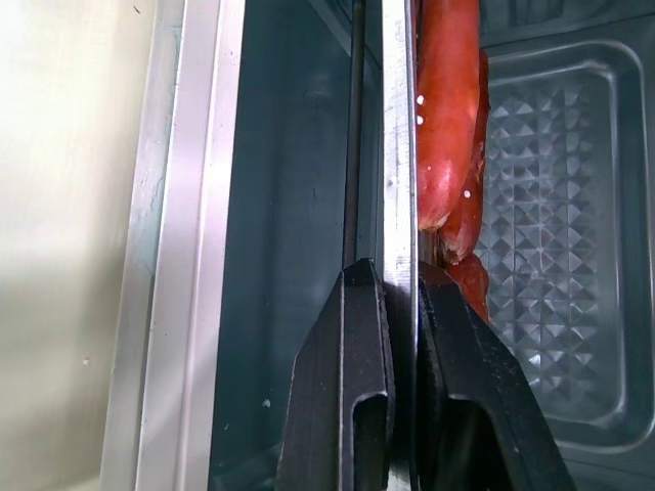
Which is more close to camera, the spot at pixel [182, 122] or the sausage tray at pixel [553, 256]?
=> spot at pixel [182, 122]
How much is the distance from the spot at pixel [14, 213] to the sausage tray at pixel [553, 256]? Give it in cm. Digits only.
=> 25.4
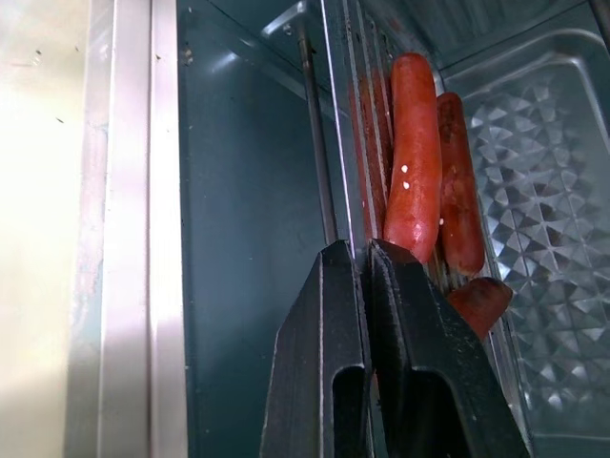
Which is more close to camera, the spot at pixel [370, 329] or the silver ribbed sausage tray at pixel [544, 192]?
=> spot at pixel [370, 329]
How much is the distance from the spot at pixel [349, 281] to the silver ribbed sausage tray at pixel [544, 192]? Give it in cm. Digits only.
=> 18.9
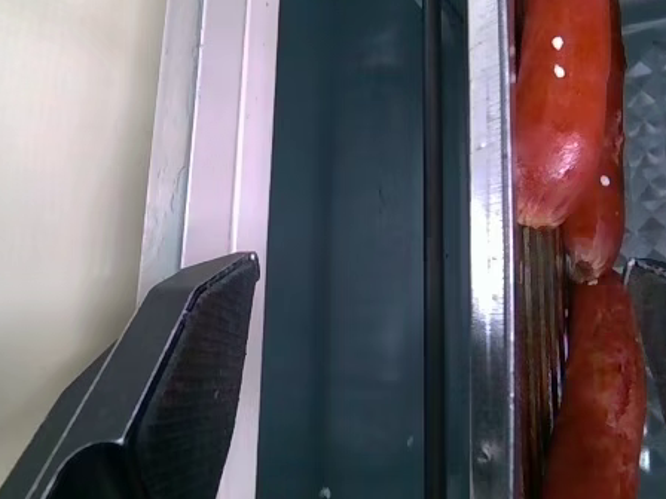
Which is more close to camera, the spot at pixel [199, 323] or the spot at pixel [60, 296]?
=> spot at pixel [199, 323]
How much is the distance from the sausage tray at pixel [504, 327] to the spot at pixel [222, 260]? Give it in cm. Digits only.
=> 4.6
